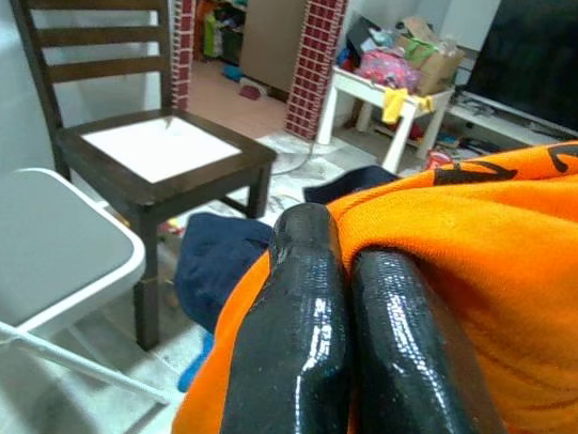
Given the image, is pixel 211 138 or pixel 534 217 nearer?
pixel 534 217

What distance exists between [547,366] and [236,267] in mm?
338

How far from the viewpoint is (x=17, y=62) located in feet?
3.205

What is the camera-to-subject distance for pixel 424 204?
0.265ft

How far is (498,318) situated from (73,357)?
73.6 cm

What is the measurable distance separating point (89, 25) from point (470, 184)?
118.5cm

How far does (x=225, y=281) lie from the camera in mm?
389

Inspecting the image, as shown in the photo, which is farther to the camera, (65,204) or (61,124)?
(61,124)

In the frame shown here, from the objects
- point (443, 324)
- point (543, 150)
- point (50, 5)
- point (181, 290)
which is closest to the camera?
point (443, 324)

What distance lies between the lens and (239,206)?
1218 millimetres

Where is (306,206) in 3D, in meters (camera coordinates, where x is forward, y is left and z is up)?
(0.089, -0.004, 0.002)

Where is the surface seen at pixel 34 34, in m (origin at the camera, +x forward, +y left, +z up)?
(0.922, 0.535, 0.384)

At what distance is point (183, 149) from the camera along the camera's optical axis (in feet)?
3.462

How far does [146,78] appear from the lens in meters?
1.244

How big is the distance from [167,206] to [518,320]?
0.860m

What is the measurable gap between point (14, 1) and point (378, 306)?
1.094 m

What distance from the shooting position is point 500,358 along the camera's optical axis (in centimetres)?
7.9

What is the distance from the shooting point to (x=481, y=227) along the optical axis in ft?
0.241

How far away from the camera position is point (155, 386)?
98.9 cm

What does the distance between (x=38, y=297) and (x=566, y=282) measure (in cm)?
71.6

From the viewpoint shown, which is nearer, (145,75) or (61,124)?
(61,124)

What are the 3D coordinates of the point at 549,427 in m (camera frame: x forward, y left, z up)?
(0.091, -0.055, -0.044)

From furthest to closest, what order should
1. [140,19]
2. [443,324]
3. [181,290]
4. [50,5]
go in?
[140,19] → [50,5] → [181,290] → [443,324]
